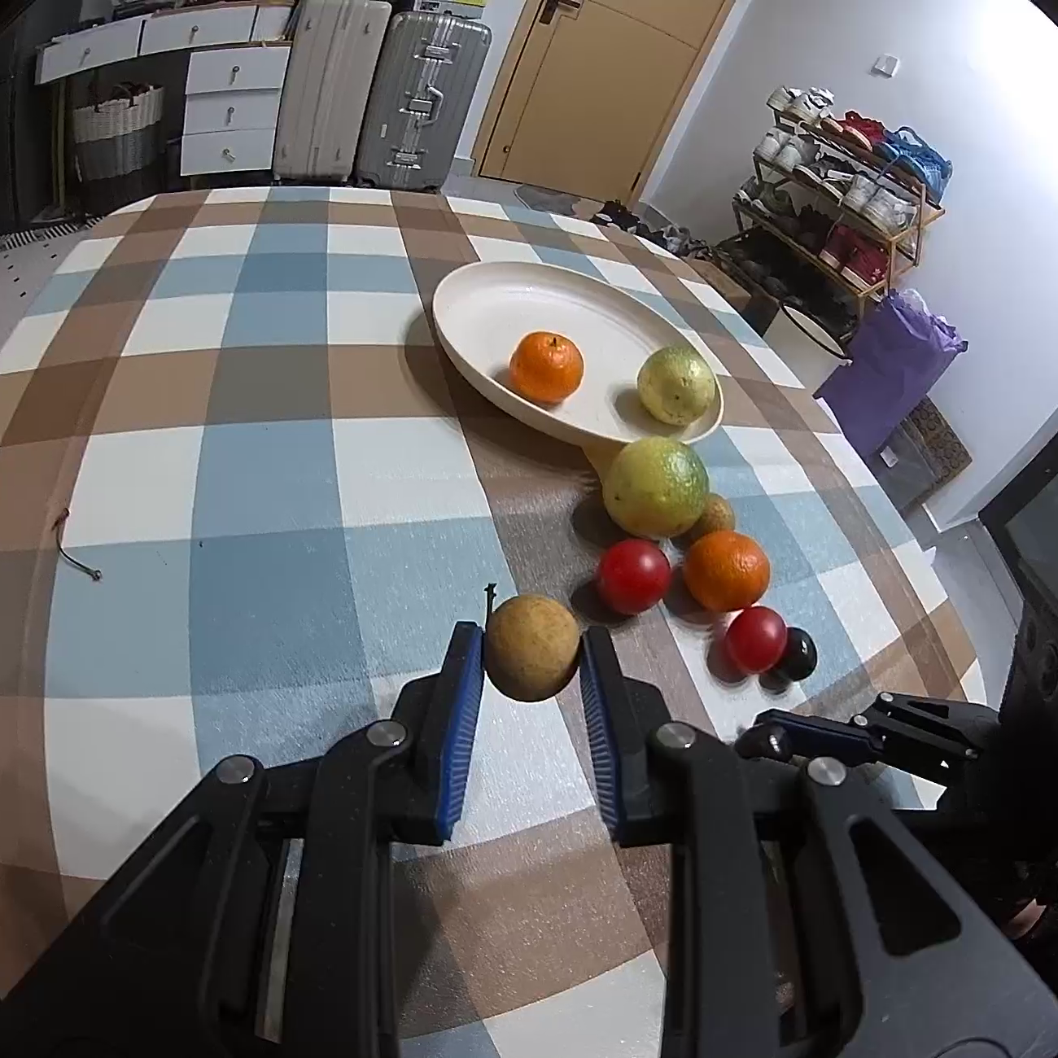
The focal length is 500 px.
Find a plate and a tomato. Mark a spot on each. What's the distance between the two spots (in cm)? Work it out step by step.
Plate: at (488, 303), depth ≈ 39.1 cm
Tomato: at (633, 574), depth ≈ 23.5 cm
Gap across the image ≈ 22.0 cm
Depth gap = 39.1 - 23.5 = 15.6 cm
Straight-line distance = √(gap across the image² + depth gap²) = √(22.0² + 15.6²) = 27.0 cm
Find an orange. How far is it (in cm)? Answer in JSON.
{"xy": [728, 570], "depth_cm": 25.0}
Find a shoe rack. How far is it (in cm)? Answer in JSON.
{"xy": [854, 159], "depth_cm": 129.2}
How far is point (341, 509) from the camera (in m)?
0.233
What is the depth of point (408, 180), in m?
1.775
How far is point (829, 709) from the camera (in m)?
0.255
